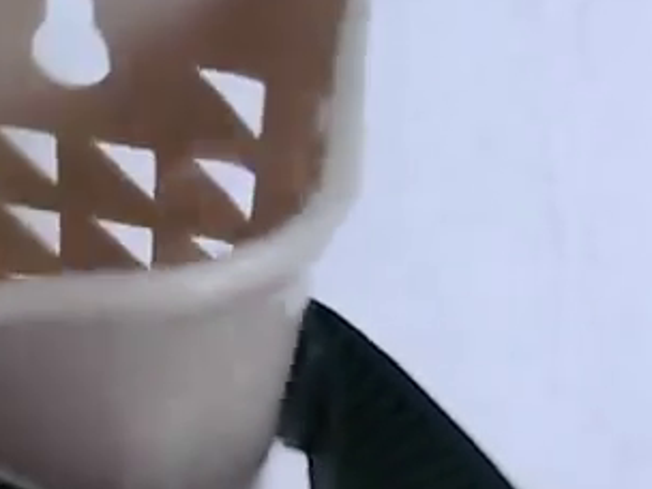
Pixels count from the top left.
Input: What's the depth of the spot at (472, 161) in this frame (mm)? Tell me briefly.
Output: Relative to the camera, the spot at (472, 161) sits at a depth of 293 mm.
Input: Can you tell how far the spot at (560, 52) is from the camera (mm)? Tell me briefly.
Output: From where the picture was taken, the spot at (560, 52) is about 306 mm away.
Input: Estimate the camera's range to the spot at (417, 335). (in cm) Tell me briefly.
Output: Measured from the camera, the spot at (417, 335) is 27.7 cm away.
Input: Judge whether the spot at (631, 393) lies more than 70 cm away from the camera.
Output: No.
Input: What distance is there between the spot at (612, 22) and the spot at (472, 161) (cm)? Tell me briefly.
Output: The real-world distance between the spot at (612, 22) and the spot at (472, 161) is approximately 6.7 cm.
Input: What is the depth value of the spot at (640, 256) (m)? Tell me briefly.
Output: Relative to the camera, the spot at (640, 256) sits at a depth of 0.288 m.
